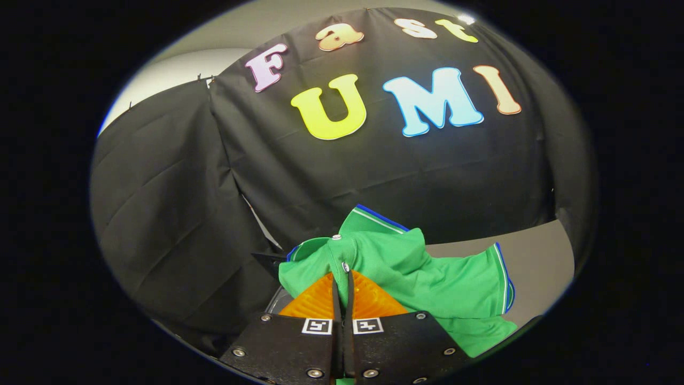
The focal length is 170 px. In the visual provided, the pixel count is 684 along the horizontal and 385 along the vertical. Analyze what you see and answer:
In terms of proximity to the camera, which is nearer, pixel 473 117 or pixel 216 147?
pixel 473 117

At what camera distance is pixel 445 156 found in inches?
25.01

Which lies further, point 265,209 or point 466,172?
point 265,209

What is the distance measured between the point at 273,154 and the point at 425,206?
788 mm

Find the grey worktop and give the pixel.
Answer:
[534,262]

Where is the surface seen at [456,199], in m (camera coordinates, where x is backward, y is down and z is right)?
(-0.711, -0.002, 0.511)

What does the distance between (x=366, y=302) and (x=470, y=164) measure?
2.540ft

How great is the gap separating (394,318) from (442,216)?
2.766 ft

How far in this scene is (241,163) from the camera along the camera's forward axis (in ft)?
2.539

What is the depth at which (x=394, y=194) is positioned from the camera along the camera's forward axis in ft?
2.589

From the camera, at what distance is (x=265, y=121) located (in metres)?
0.705

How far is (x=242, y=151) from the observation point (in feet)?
2.471

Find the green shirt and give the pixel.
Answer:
[406,278]

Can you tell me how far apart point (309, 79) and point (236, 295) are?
133.4 cm

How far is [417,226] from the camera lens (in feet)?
2.770

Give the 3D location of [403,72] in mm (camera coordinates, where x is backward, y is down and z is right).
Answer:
(-498, -592, 228)

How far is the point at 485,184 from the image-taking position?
618 mm

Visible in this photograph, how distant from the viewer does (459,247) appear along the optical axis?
0.433 meters

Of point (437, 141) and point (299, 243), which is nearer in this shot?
point (437, 141)
